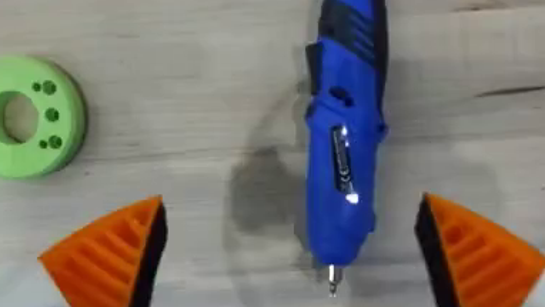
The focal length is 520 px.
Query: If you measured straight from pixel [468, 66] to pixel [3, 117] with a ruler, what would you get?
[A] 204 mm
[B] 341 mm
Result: B
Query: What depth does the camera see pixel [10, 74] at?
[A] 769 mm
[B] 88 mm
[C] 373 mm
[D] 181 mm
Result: C
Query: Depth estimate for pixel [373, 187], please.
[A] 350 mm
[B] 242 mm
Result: A
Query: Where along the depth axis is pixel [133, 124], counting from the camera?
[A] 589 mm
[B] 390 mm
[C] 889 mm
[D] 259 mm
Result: B
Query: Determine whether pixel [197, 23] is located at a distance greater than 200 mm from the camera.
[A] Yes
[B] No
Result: A
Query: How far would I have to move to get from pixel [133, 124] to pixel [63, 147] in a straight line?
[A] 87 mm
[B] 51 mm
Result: B
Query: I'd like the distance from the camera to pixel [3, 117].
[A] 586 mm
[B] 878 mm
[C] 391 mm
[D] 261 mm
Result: C
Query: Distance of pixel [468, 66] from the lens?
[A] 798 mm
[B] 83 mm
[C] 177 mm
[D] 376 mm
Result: D
